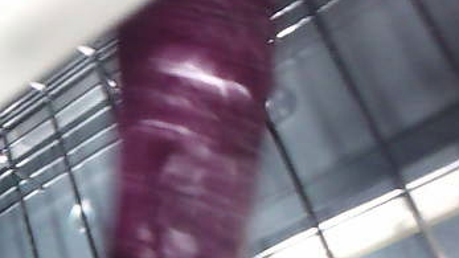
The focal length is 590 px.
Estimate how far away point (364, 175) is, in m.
0.20
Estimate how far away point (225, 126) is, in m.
0.13
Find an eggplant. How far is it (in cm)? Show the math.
Position in the image: (189, 230)
Opposite edges: (115, 202), (250, 209)
Size in the image = √((250 - 115)² + (209 - 202)²) = 135 px
Physical size ≈ 3.2 cm
Distance from the camera = focal length × physical size / size in the image = 590 × 3.2 / 135 = 14.0 cm
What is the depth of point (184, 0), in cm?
13.1
